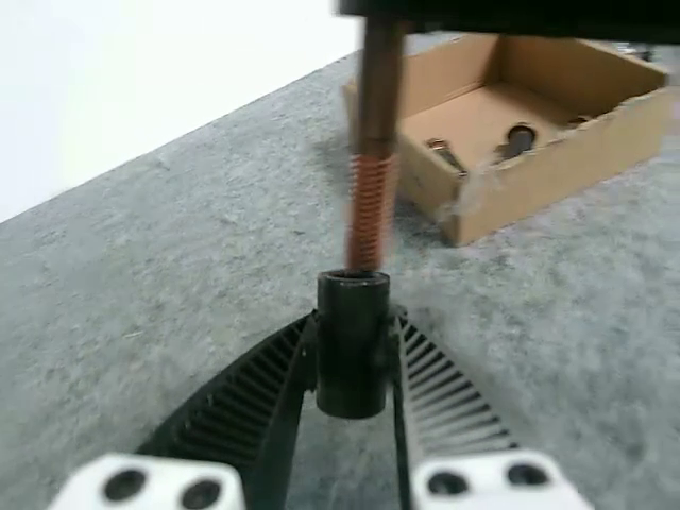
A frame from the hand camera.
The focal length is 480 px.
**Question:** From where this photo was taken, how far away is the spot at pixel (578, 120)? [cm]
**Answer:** 33.6 centimetres.

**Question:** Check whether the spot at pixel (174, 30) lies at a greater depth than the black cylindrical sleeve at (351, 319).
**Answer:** Yes.

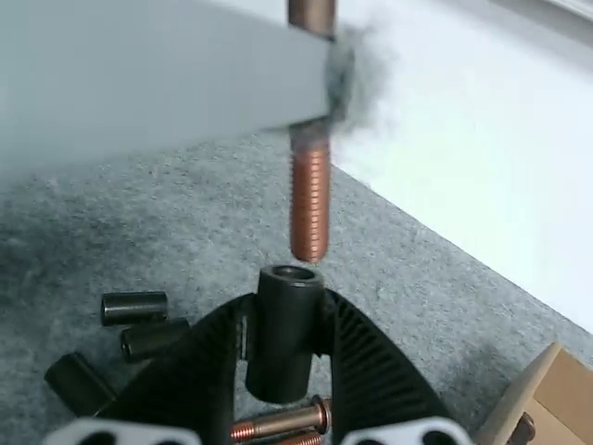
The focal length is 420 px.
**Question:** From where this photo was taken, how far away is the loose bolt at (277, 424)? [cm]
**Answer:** 21.4 centimetres.

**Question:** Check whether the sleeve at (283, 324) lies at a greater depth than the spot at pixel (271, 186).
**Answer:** No.

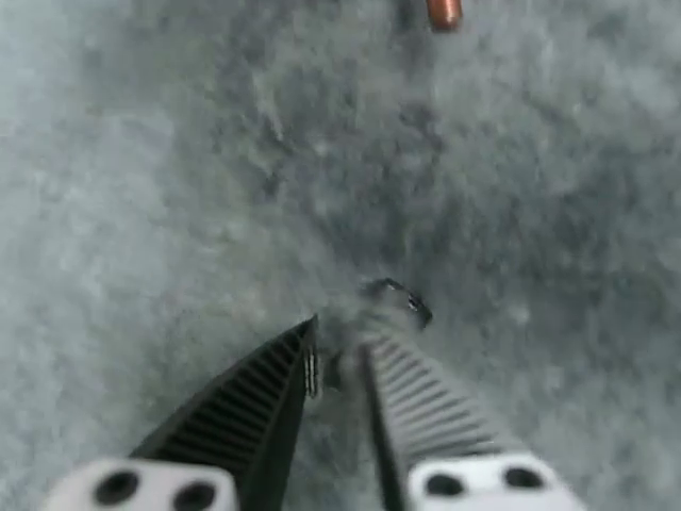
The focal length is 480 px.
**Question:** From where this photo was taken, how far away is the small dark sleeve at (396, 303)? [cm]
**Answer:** 14.8 centimetres.

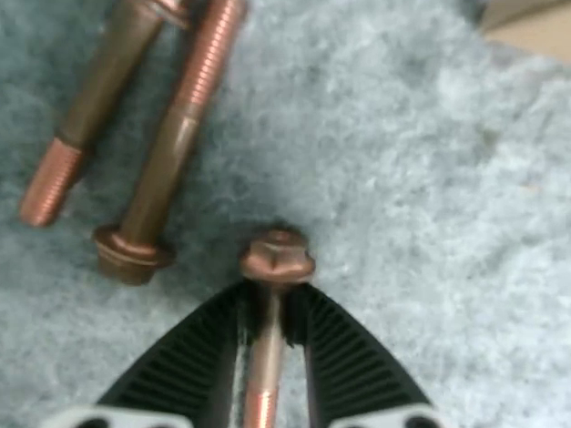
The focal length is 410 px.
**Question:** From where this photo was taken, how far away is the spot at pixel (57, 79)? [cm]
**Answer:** 10.1 centimetres.

